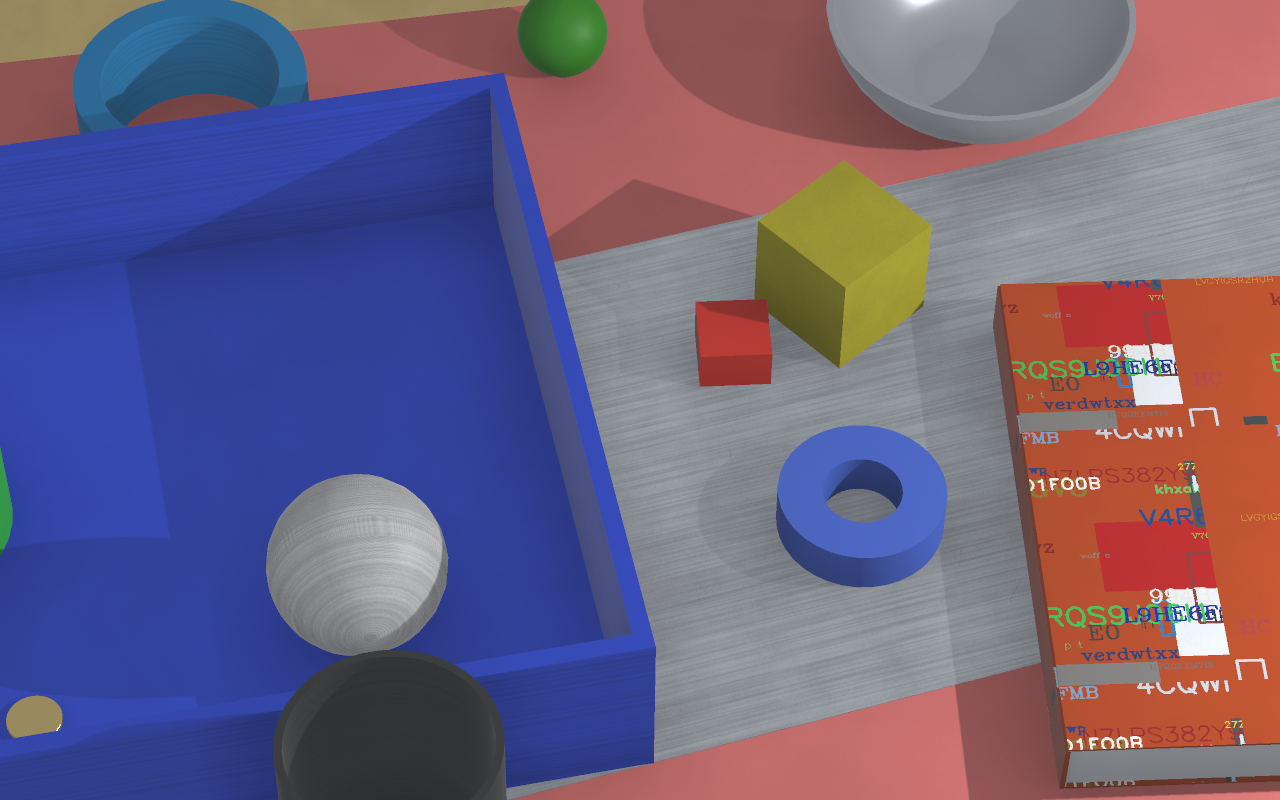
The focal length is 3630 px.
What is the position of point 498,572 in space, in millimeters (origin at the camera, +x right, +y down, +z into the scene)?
(-56, 68, 1433)

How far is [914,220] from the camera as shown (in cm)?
149.0

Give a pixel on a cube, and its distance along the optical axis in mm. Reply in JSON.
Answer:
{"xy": [842, 263], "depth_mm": 1475}

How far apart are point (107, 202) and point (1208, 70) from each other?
49.1 cm

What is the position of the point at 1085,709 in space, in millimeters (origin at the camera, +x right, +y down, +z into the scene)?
(167, 116, 1364)

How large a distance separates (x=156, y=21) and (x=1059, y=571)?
464 mm

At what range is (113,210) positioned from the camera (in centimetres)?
151.2

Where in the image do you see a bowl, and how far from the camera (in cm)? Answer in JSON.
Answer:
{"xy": [983, 61], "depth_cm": 161.5}

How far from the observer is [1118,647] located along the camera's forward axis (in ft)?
4.537

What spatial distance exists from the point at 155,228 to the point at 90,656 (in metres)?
0.209

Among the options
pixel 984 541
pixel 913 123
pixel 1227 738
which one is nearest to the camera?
pixel 1227 738

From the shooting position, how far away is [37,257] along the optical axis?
1.524 metres

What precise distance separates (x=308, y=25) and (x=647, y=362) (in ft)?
4.674

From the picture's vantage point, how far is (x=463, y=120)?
4.971ft

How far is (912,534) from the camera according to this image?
142.6 cm

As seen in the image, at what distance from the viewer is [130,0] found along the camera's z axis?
289.4cm

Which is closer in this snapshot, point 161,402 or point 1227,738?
point 1227,738

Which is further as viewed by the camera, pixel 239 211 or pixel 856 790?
pixel 239 211

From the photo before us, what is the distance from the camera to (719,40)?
5.343 feet
